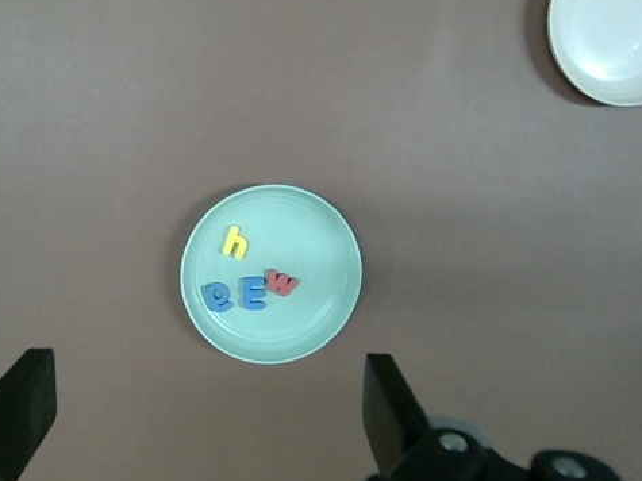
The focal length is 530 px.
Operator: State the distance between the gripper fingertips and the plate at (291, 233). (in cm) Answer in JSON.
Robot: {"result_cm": 43.0}
